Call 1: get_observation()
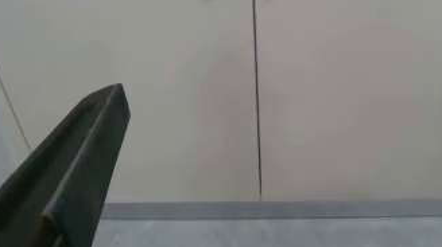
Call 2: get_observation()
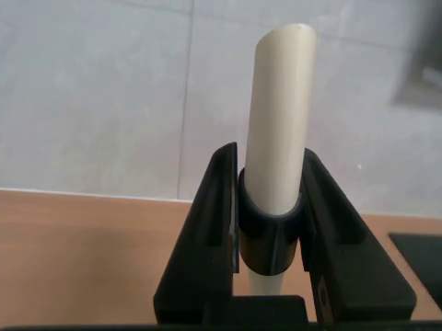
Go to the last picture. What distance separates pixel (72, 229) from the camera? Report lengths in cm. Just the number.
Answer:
56.4
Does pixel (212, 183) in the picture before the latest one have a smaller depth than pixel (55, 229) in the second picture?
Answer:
no
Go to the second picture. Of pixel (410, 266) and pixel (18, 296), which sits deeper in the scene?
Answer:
pixel (410, 266)
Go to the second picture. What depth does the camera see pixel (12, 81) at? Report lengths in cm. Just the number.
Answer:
55.5
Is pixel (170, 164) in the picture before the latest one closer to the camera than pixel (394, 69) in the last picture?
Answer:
no
